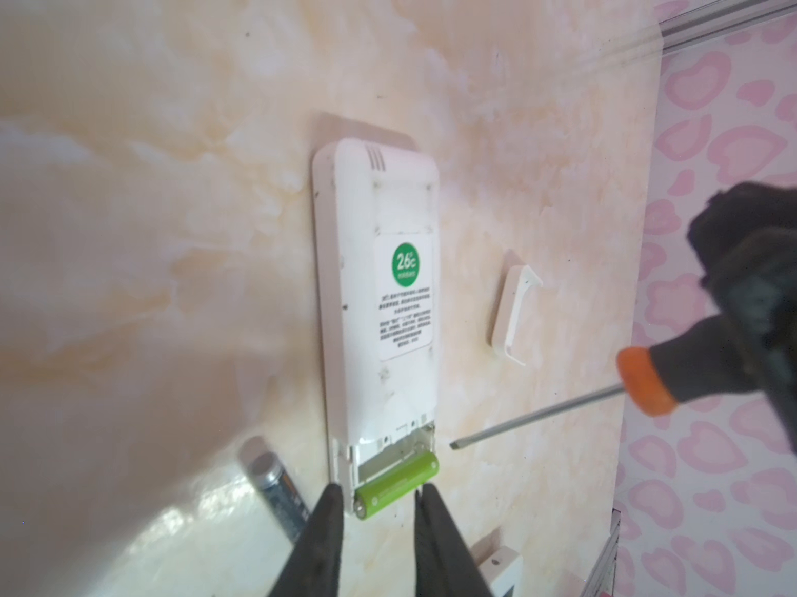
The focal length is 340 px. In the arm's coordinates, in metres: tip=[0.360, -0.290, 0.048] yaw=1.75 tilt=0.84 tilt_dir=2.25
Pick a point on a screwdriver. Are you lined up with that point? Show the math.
Screwdriver: at (686, 368)
Going straight down, the gripper lands at: (296, 453)
Error right in the image ≈ 0.055 m
Error up in the image ≈ 0.037 m
Image right, in the arm's axes = (cos(yaw), sin(yaw)) = (cos(1.75), sin(1.75)) = (-0.178, 0.984)
Image up, in the arm's axes = (-sin(yaw), cos(yaw)) = (-0.984, -0.178)
Move = error right × image right + error up × image up = 0.055 × (-0.178, 0.984) + 0.037 × (-0.984, -0.178) = (-0.046, 0.048) m
New position = tip + move = (0.360, -0.290) + (-0.046, 0.048) = (0.314, -0.242) m
Length of the move = √((-0.046)² + 0.048²) = 0.066 m
Lined up (within 0.02 m)? 0.066 ≥ 0.02, so no
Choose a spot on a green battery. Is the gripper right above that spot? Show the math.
Green battery: at (420, 468)
Going straight down, the gripper lands at: (296, 453)
Error right in the image ≈ 0.045 m
Error up in the image ≈ -0.015 m
Image right, in the arm's axes = (cos(yaw), sin(yaw)) = (cos(1.75), sin(1.75)) = (-0.178, 0.984)
Image up, in the arm's axes = (-sin(yaw), cos(yaw)) = (-0.984, -0.178)
Move = error right × image right + error up × image up = 0.045 × (-0.178, 0.984) + (-0.015) × (-0.984, -0.178) = (0.007, 0.047) m
New position = tip + move = (0.360, -0.290) + (0.007, 0.047) = (0.367, -0.243) m
Length of the move = √(0.007² + 0.047²) = 0.048 m
Lined up (within 0.02 m)? 0.048 ≥ 0.02, so no
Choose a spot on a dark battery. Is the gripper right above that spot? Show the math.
Dark battery: at (266, 470)
Going straight down, the gripper lands at: (296, 453)
Error right in the image ≈ -0.010 m
Error up in the image ≈ -0.001 m
Image right, in the arm's axes = (cos(yaw), sin(yaw)) = (cos(1.75), sin(1.75)) = (-0.178, 0.984)
Image up, in the arm's axes = (-sin(yaw), cos(yaw)) = (-0.984, -0.178)
Move = error right × image right + error up × image up = -0.010 × (-0.178, 0.984) + (-0.001) × (-0.984, -0.178) = (0.003, -0.010) m
New position = tip + move = (0.360, -0.290) + (0.003, -0.010) = (0.363, -0.300) m
Length of the move = √(0.003² + (-0.010)²) = 0.010 m
Lined up (within 0.02 m)? 0.010 < 0.02, so yes
